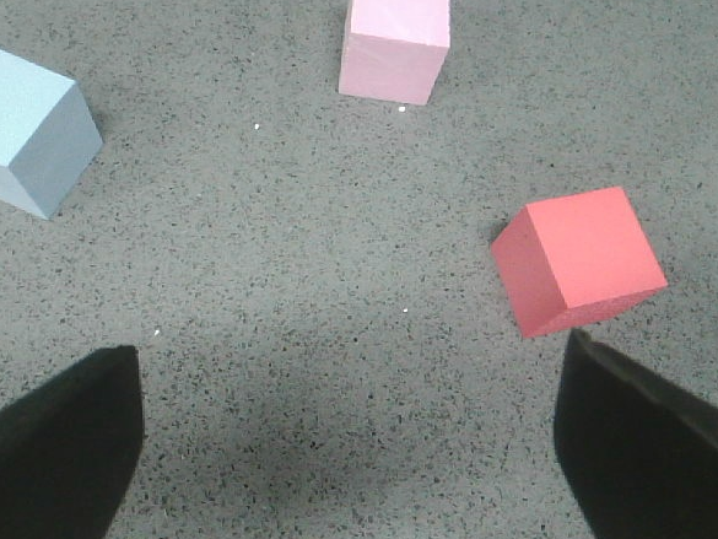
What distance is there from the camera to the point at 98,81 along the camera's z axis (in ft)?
1.282

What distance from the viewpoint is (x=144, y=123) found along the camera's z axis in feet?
1.261

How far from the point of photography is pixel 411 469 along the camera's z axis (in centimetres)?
32.9

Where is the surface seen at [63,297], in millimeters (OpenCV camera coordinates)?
(-165, 16, 336)

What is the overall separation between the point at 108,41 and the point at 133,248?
15.6cm

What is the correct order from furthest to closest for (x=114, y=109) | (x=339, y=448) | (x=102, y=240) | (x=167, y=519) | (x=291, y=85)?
(x=291, y=85)
(x=114, y=109)
(x=102, y=240)
(x=339, y=448)
(x=167, y=519)

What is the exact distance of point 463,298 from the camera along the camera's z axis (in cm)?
37.0

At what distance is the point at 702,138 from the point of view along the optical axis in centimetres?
44.4

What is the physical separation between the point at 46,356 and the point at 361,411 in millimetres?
172

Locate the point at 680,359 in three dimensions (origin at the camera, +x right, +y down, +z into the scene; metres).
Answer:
(0.196, 0.054, 0.376)

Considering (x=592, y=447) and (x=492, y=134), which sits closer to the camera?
(x=592, y=447)

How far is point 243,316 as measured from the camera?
1.138 feet

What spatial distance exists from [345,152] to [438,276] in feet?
0.340

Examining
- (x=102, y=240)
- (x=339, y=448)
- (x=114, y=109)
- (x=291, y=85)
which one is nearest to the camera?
(x=339, y=448)

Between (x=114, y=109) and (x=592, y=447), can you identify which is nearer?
(x=592, y=447)

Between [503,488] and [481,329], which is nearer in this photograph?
[503,488]

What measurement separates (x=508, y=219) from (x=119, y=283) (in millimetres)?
244

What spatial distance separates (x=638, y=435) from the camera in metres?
0.081

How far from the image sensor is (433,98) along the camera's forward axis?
1.392 ft

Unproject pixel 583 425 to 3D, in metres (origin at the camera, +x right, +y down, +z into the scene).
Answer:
(0.034, 0.024, 0.094)

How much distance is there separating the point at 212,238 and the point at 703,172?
0.344 meters

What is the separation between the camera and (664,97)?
17.85 inches

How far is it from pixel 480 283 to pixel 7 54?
0.974 feet
